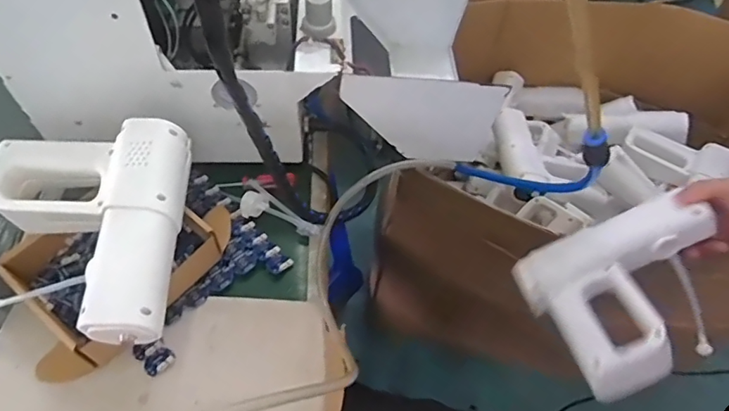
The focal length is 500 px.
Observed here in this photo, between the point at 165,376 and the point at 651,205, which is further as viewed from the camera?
the point at 651,205

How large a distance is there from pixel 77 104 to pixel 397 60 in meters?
0.44

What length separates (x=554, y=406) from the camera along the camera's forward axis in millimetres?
1155

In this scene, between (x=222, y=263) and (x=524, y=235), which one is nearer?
(x=222, y=263)

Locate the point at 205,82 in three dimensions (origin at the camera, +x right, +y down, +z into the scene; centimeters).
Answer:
(-16.4, -12.6, 50.4)

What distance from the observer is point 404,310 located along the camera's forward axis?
3.570 ft

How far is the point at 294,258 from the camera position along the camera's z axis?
0.54 metres

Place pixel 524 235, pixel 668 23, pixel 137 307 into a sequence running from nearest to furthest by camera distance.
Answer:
1. pixel 137 307
2. pixel 524 235
3. pixel 668 23

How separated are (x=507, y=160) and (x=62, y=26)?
0.74 metres

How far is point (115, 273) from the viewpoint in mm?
397

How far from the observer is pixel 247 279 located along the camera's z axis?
0.52 metres

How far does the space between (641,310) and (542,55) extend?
0.73 metres

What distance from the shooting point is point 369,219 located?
1350 millimetres

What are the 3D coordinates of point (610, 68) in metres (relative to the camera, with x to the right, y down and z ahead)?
(0.515, -0.287, 1.092)

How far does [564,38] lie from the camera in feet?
3.48

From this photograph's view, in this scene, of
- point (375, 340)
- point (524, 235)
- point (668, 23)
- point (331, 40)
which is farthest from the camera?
point (375, 340)

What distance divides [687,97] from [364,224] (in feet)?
2.54

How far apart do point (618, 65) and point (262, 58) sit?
830mm

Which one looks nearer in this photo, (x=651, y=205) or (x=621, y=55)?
(x=651, y=205)

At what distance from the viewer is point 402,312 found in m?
1.10

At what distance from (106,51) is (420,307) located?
77.7 cm

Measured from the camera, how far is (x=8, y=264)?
1.562 ft

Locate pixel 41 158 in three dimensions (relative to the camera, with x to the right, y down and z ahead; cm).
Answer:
(-32.3, -4.7, 47.8)
